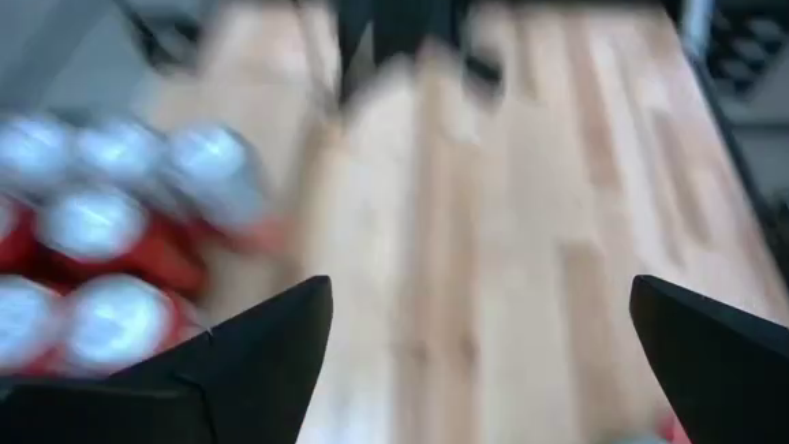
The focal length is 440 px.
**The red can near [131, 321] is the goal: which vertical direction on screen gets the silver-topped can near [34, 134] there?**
down

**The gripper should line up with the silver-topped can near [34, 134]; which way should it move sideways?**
left

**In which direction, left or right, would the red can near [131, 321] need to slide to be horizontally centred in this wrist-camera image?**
right

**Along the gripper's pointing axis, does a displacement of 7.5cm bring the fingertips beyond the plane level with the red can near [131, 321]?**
no

